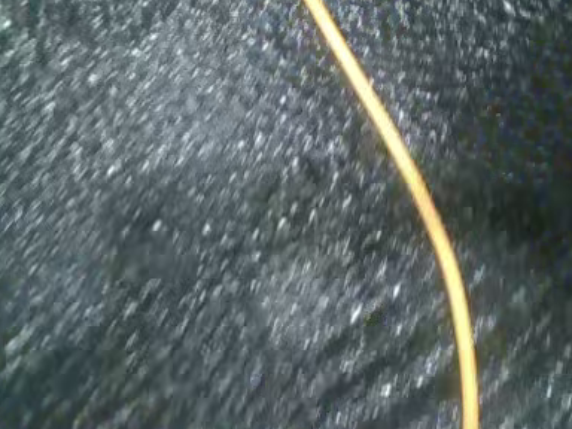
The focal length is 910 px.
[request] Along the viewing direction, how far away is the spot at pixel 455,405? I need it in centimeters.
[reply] Approximately 35.3 cm
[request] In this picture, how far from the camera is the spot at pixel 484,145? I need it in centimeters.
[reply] Approximately 36.7 cm
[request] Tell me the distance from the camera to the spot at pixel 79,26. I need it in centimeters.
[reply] Approximately 36.3 cm
